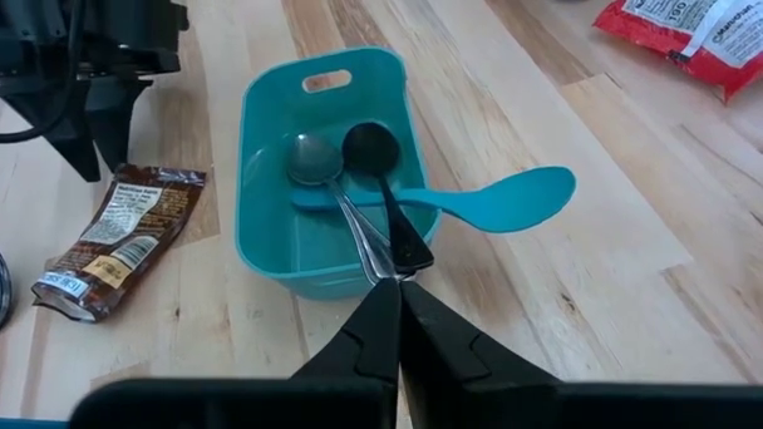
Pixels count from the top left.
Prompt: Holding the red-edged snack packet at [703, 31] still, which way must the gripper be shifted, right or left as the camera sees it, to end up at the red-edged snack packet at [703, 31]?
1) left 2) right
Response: 2)

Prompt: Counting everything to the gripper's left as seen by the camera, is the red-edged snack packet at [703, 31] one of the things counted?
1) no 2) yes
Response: 1)

